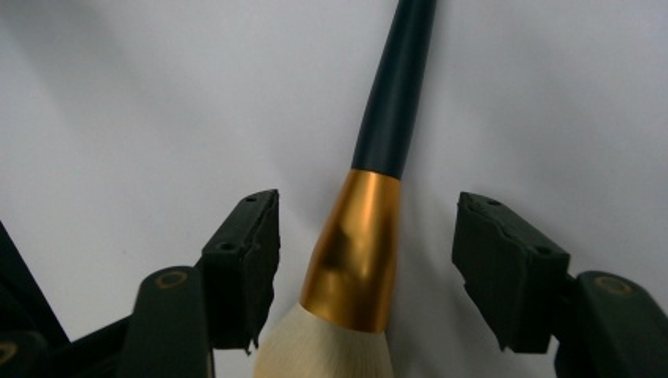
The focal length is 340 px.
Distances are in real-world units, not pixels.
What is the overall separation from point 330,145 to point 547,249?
79 millimetres

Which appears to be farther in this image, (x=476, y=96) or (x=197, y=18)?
(x=197, y=18)

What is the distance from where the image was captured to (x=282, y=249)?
128 mm

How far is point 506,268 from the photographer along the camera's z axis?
6.9 cm

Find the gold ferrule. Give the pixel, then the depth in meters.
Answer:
[358,243], 0.101 meters

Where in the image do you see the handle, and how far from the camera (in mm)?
[394,95], 109 mm

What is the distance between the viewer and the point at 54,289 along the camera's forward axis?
0.492 ft

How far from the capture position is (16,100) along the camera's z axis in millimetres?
160

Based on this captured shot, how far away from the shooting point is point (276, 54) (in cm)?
13.2

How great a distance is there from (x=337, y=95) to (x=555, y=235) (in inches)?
3.42

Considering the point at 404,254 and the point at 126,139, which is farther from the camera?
the point at 126,139

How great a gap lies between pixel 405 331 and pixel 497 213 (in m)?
0.059

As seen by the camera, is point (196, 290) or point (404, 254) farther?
point (404, 254)

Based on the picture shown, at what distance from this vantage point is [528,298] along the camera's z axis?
6.4 cm

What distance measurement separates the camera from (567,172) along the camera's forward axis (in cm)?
10.9

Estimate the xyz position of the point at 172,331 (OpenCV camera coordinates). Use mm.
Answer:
(-24, 22, 52)

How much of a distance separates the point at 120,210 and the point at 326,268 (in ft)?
0.325

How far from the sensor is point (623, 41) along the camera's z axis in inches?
4.22

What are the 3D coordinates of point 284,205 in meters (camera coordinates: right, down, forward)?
(-0.018, 0.006, 0.129)
